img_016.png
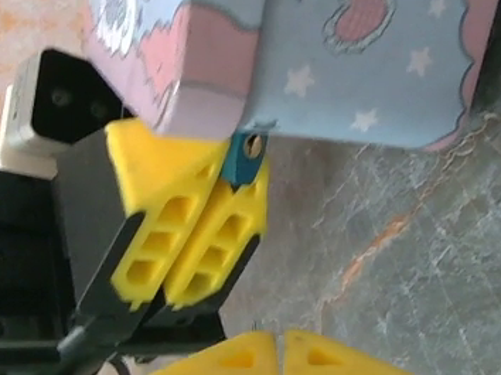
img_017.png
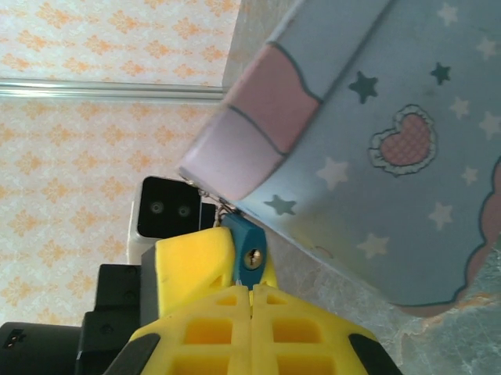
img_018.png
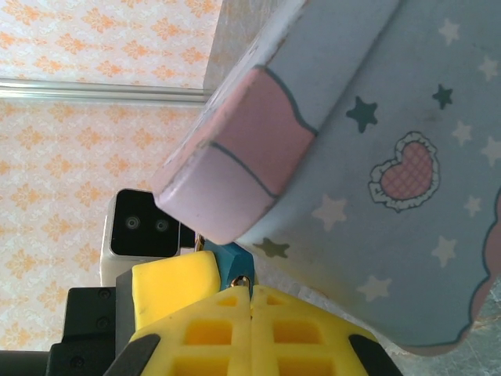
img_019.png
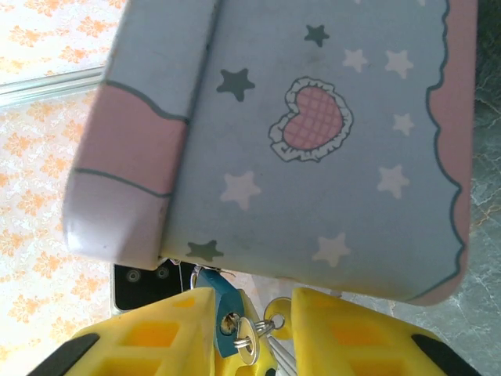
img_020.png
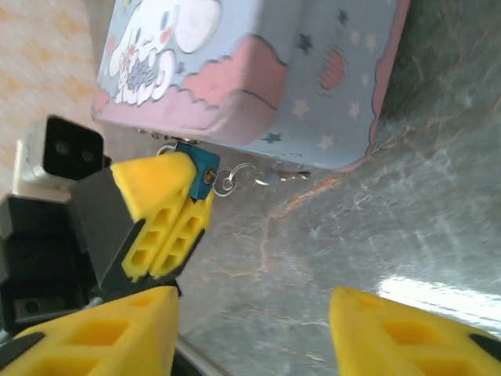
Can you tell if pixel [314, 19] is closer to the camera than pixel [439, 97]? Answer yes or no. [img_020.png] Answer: yes
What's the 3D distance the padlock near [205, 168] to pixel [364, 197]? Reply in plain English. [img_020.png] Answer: Measured in 3D, the distance from the padlock near [205, 168] to pixel [364, 197] is 8.8 centimeters.
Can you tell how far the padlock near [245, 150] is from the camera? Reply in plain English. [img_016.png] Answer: Relative to the camera, the padlock near [245, 150] sits at a depth of 16.8 centimeters.
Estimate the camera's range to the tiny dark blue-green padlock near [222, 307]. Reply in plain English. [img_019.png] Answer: The estimated depth of the tiny dark blue-green padlock near [222, 307] from the camera is 11.1 centimeters.
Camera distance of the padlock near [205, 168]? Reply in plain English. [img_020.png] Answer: The padlock near [205, 168] is at a depth of 15.4 centimeters.
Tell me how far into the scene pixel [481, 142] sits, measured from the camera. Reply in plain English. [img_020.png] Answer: From where the picture was taken, pixel [481, 142] is about 12.4 centimeters away.
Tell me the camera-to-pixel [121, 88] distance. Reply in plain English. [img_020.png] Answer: Pixel [121, 88] has a depth from the camera of 16.2 centimeters.
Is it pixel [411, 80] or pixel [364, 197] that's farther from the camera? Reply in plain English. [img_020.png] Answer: As for pixel [411, 80] and pixel [364, 197], the farther away is pixel [364, 197].
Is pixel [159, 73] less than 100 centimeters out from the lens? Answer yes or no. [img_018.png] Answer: yes
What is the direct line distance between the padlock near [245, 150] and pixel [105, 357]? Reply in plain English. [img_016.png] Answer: The segment joining the padlock near [245, 150] and pixel [105, 357] has a length of 9.2 centimeters.
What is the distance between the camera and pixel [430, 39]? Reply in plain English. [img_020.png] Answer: The camera sees pixel [430, 39] at a depth of 13.4 centimeters.
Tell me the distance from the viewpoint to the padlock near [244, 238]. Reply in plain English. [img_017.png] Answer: From where the picture was taken, the padlock near [244, 238] is about 11.4 centimeters away.
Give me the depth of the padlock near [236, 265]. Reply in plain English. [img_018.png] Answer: Along the camera's viewing axis, the padlock near [236, 265] is 10.5 centimeters out.
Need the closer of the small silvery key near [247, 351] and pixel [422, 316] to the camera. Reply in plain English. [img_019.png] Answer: Depth-wise, of the small silvery key near [247, 351] and pixel [422, 316], the nearer is the small silvery key near [247, 351].
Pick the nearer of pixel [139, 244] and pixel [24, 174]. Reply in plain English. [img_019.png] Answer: Looking at pixel [139, 244] and pixel [24, 174], the camera sits closer to pixel [139, 244].
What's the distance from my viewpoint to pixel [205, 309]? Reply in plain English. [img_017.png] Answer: Measured from the camera, pixel [205, 309] is 7.5 centimeters away.
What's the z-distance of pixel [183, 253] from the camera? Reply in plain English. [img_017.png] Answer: Seen from the camera, pixel [183, 253] lies at a depth of 12.3 centimeters.
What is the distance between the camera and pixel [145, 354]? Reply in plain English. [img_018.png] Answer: The distance from the camera to pixel [145, 354] is 5.8 centimeters.
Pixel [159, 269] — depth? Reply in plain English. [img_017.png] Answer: From where the picture was taken, pixel [159, 269] is about 12.4 centimeters away.
